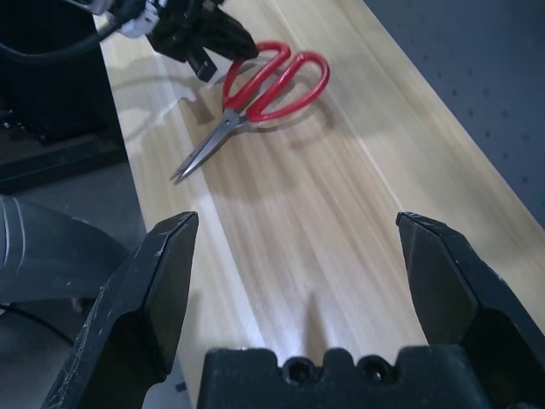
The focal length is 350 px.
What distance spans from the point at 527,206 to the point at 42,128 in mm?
1065

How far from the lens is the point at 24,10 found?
64.9cm

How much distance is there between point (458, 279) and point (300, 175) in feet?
0.674

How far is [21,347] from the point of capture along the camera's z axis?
0.760m

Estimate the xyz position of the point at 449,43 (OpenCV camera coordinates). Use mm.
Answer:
(156, -142, 305)

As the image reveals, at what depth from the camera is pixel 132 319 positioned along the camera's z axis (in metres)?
0.078

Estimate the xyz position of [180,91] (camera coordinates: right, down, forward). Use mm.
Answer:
(-85, -104, 318)

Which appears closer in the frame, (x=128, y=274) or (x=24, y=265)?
(x=128, y=274)

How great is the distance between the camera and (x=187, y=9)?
0.242 m

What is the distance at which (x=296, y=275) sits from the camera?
246 millimetres

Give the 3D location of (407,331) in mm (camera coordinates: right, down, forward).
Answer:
(91, 85, 233)

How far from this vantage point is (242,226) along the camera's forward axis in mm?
261

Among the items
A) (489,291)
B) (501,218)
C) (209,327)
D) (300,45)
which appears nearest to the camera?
(489,291)

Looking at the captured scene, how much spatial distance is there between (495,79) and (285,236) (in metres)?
0.209

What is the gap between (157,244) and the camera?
0.099 m

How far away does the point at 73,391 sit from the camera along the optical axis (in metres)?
0.062

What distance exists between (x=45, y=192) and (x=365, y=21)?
36.28 inches

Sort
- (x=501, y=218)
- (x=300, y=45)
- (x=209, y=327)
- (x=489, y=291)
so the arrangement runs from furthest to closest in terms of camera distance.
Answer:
(x=300, y=45) > (x=501, y=218) > (x=209, y=327) > (x=489, y=291)

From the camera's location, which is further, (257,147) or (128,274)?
(257,147)

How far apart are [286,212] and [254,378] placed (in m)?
0.214

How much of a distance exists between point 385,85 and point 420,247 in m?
0.272

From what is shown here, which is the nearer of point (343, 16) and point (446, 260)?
point (446, 260)

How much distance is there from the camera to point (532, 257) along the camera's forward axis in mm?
262
